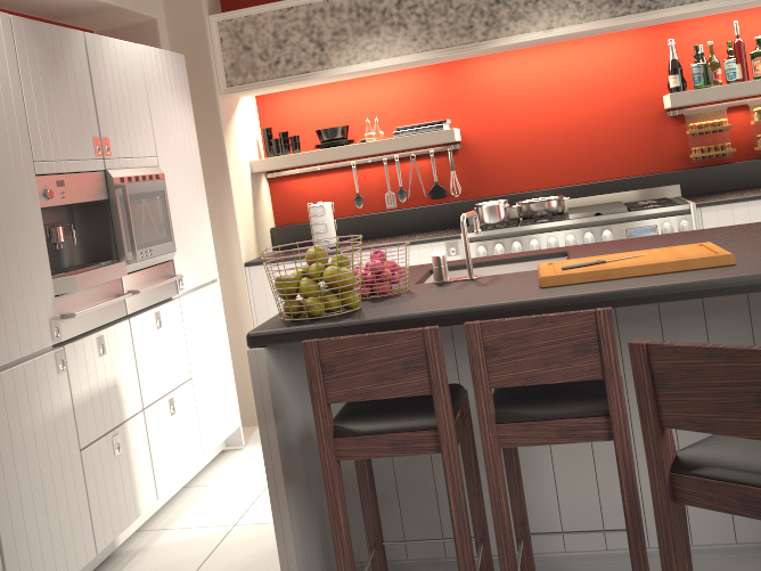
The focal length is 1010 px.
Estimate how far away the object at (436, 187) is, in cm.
678.1
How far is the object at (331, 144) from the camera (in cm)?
680.1
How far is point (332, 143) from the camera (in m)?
6.792
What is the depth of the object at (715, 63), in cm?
614.8
